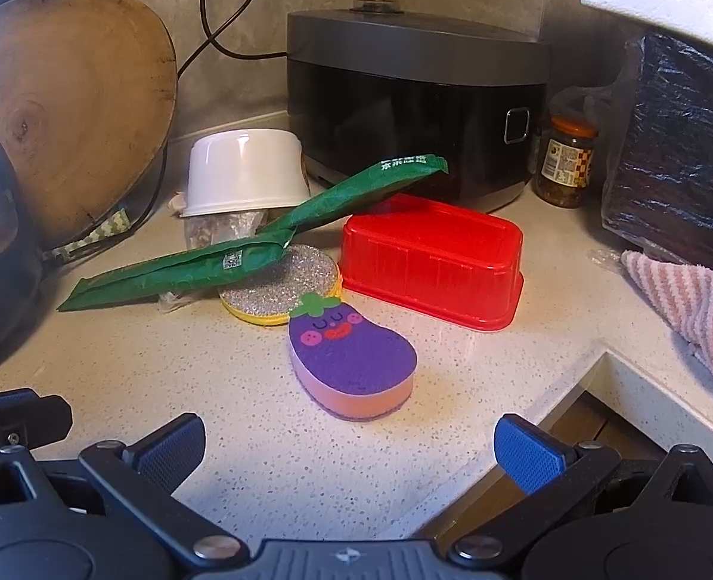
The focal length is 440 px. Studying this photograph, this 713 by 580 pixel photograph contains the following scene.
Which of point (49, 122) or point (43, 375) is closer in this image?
point (43, 375)

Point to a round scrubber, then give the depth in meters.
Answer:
(281,283), 0.395 meters

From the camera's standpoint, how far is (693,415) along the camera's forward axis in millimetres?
289

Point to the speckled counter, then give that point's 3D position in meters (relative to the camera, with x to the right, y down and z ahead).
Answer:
[236, 385], at (-0.091, 0.072, 0.324)

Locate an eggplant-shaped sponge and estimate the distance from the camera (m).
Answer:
[351, 364], 0.297 m

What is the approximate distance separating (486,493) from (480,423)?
51 millimetres

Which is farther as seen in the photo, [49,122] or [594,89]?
[594,89]

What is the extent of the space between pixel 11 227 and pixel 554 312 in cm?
50.3

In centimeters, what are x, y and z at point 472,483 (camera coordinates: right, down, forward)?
(7.4, 12.1, 25.5)

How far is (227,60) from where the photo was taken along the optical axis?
61.2 centimetres

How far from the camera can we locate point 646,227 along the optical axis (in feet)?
1.383

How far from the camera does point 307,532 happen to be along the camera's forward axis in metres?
0.233

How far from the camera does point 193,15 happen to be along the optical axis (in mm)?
532

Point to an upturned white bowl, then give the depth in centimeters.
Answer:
[244,173], 40.5 centimeters

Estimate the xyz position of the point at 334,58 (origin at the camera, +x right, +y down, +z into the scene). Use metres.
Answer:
(-0.023, -0.261, 0.454)

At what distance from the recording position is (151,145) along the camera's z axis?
471 millimetres

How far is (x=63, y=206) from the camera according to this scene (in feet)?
1.446

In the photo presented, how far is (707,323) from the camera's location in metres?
0.307

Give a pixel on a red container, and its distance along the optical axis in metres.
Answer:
(433, 265), 0.367 metres

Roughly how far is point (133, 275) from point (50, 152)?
0.217 m

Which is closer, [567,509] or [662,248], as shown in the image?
[567,509]

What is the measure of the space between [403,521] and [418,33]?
1.353 feet
